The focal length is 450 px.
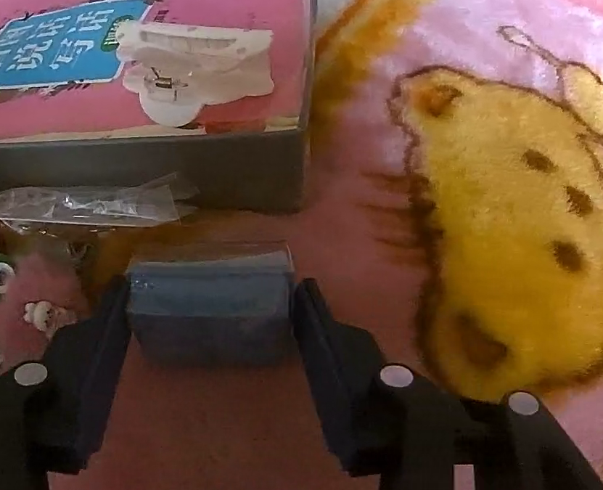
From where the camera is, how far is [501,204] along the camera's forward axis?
0.15m

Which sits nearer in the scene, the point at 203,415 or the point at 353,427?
the point at 353,427

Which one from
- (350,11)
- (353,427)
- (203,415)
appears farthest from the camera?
(350,11)

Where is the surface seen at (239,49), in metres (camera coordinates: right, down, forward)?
(-0.023, -0.078, 0.165)

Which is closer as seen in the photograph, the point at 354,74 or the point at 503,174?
the point at 503,174

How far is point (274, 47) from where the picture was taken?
204mm

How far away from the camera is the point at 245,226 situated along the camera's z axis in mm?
156

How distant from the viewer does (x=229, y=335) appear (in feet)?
0.37

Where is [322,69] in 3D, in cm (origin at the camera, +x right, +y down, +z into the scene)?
(1.2, -8.3, 20.2)

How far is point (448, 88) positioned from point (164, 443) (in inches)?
7.12

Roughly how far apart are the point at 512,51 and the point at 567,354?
0.15 m

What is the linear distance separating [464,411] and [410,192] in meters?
0.10

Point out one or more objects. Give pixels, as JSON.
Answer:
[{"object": "clear bag", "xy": [80, 204]}, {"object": "grey box", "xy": [145, 175]}]

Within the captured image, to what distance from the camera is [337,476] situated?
0.11 metres

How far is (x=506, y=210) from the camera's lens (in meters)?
0.15

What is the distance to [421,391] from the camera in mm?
78

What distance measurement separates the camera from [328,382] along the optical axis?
86 millimetres

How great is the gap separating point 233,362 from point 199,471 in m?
0.03
